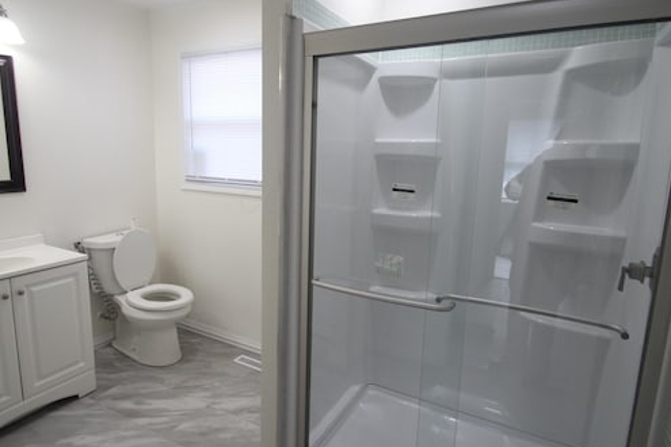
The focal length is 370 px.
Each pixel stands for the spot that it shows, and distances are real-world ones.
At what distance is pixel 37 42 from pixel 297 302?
2370mm

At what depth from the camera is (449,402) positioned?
6.77 feet

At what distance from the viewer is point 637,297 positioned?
1495mm

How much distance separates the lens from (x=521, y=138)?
1.83 meters

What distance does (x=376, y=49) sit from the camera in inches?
51.4

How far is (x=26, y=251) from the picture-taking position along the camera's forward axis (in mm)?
2268

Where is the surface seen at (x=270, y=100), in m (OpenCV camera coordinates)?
(-0.25, -0.48, 1.41)

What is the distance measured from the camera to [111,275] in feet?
8.64

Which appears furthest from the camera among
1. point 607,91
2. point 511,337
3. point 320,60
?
point 511,337

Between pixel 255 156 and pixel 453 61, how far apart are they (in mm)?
1458

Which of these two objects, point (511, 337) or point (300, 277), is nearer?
point (300, 277)

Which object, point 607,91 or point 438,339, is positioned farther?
point 438,339

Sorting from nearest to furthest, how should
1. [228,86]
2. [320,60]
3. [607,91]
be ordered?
[320,60]
[607,91]
[228,86]

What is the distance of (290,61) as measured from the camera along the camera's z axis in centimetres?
137

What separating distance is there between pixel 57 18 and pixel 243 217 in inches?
70.4

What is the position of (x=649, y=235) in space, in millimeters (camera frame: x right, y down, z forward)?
(1132, 37, 1380)

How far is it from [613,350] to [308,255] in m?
1.45

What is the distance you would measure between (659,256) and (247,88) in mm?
2405

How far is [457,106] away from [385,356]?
4.86ft

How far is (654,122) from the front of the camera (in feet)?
4.97

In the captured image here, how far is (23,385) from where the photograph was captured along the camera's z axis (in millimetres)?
1971

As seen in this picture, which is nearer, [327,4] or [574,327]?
[327,4]

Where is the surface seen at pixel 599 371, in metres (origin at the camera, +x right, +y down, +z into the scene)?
(1.23, 0.69, 1.83)
